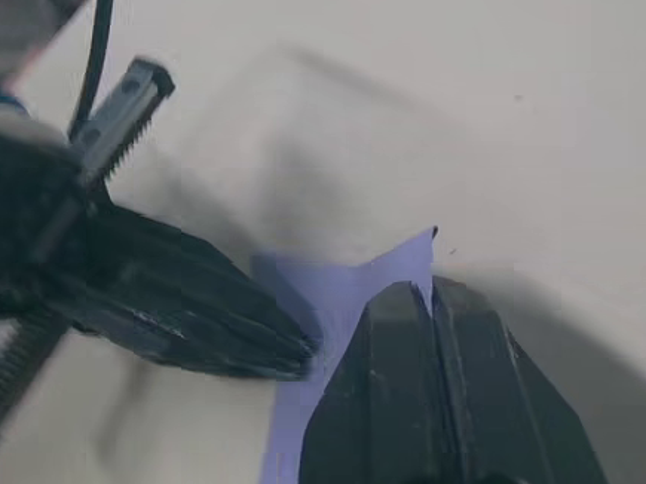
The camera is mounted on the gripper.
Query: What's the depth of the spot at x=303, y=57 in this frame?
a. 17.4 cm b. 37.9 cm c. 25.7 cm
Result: c. 25.7 cm
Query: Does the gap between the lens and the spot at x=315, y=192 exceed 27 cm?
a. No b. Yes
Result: a. No
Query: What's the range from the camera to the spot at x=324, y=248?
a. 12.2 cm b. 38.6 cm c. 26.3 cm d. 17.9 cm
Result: d. 17.9 cm
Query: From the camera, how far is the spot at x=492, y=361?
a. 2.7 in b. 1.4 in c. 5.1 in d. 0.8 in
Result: a. 2.7 in
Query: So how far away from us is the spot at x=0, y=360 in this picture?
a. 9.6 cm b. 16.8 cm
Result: b. 16.8 cm
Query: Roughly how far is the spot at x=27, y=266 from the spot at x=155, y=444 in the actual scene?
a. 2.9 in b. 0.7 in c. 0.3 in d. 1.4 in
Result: a. 2.9 in
